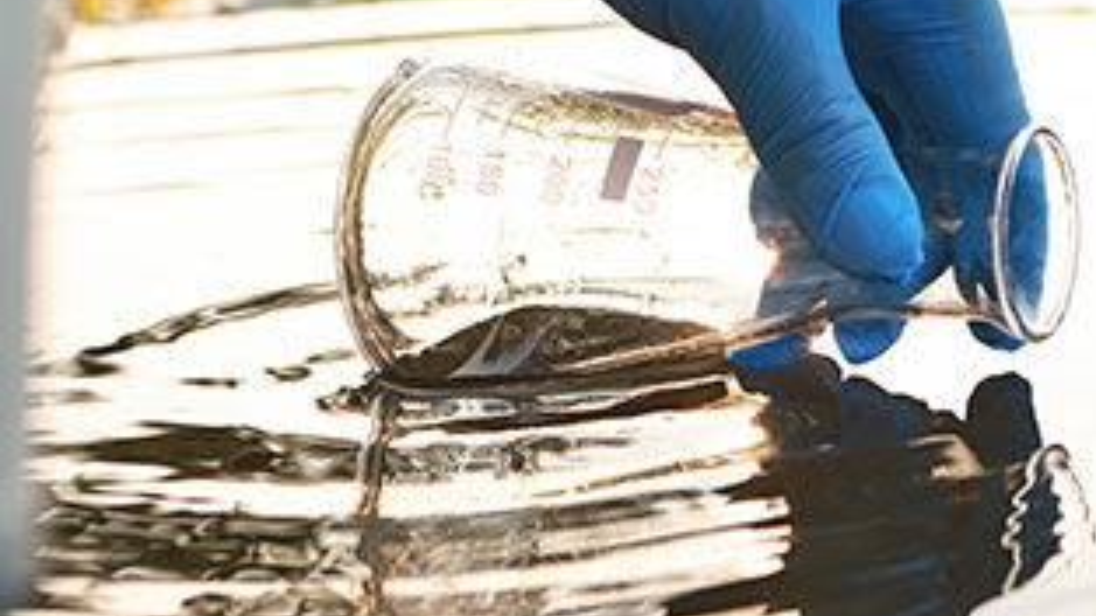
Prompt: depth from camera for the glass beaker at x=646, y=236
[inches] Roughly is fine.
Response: approx. 34 in

